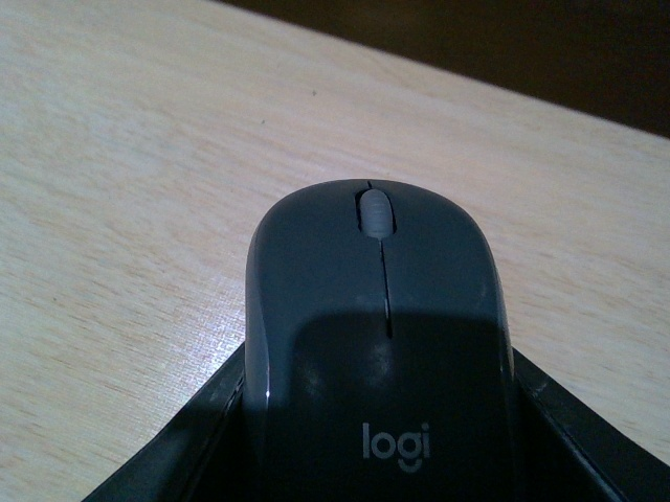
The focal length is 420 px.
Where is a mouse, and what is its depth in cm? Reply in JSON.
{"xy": [378, 396], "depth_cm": 7.2}
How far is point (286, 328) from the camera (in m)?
0.08
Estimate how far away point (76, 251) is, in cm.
11.7
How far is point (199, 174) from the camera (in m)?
0.13
